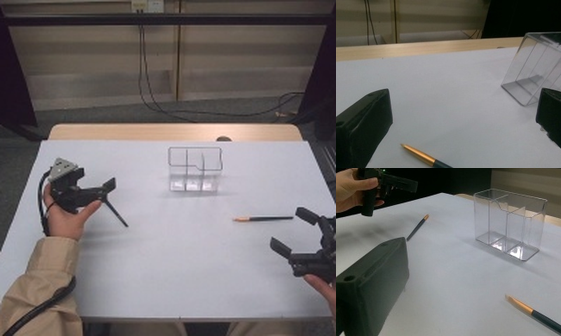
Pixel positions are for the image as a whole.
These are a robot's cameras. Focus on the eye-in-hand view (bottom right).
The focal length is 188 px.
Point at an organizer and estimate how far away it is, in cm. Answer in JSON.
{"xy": [509, 223], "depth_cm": 32.4}
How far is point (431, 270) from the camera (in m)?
0.323
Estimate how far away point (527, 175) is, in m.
1.615
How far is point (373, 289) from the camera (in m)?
0.062
